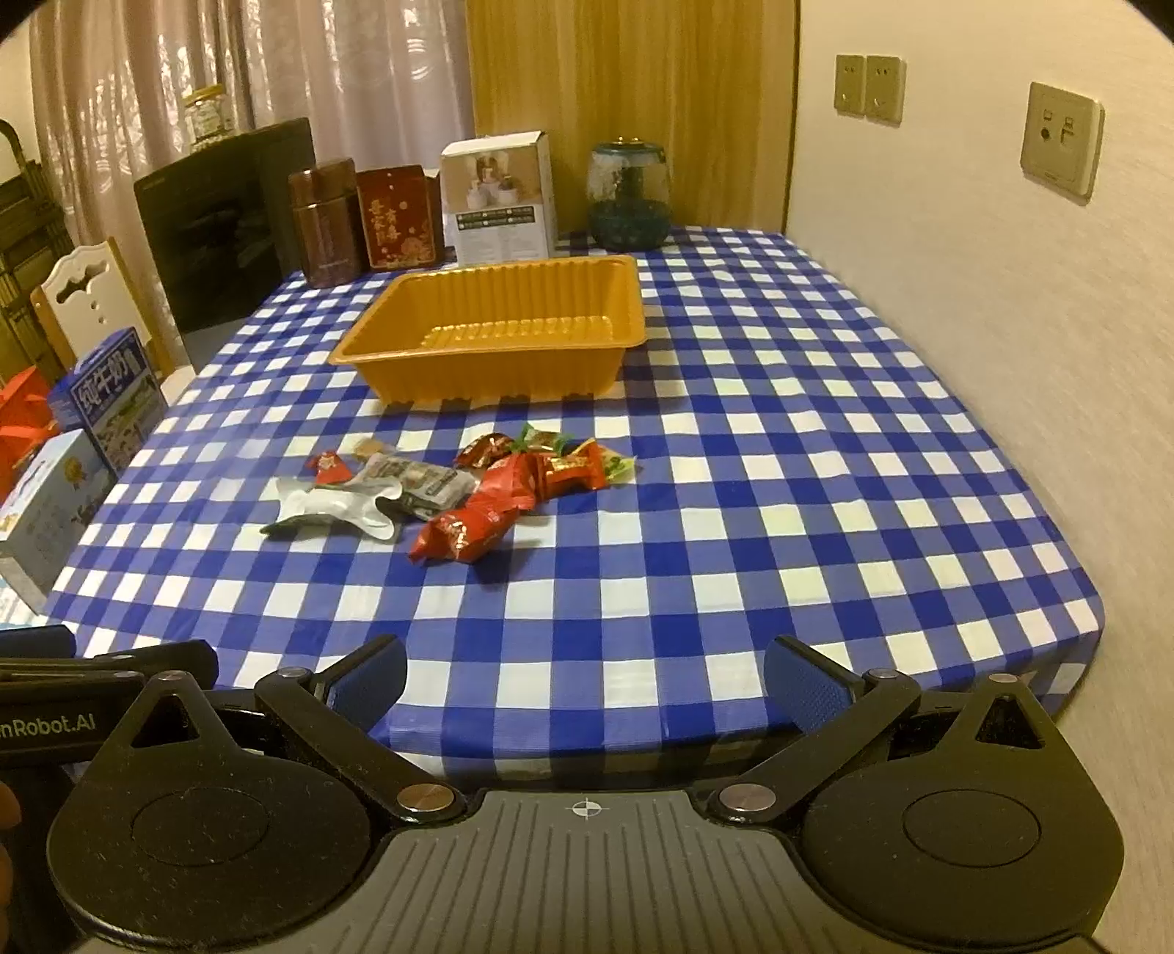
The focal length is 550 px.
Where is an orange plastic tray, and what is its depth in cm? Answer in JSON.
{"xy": [422, 332], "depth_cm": 59.1}
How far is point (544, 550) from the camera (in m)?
0.346
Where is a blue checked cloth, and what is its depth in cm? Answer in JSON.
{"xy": [817, 492], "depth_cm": 37.3}
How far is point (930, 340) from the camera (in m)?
0.500
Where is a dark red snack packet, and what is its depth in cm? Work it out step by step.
Position in the image: (486, 448)
Edge pixels: (457, 466), (509, 437)
Span in the image = √((509 − 457)² + (466 − 437)²) = 60 px
True span ≈ 4.5 cm
Depth = focal length × true span / span in the image = 550 × 4.5 / 60 = 41.2 cm
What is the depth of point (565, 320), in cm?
58.7
